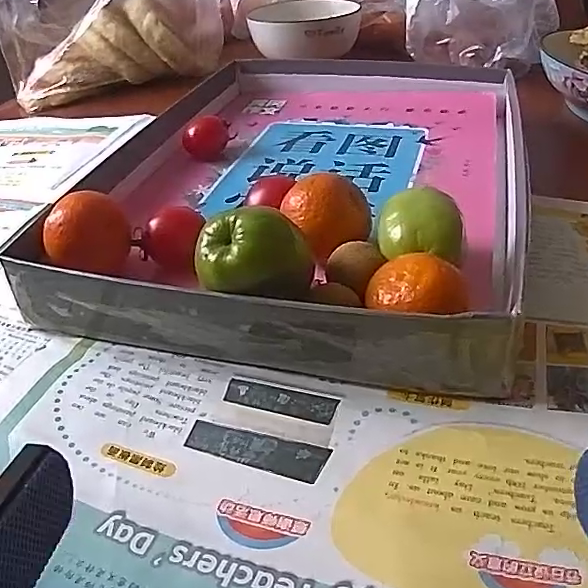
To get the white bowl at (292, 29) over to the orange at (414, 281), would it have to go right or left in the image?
right

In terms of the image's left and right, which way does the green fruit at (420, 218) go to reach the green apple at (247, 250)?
left

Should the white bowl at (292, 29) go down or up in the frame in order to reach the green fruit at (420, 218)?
down

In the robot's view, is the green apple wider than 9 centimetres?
no

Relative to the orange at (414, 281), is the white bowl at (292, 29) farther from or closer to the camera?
farther

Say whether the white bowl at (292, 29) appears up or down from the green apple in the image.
up

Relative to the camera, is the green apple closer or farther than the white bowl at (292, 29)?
closer

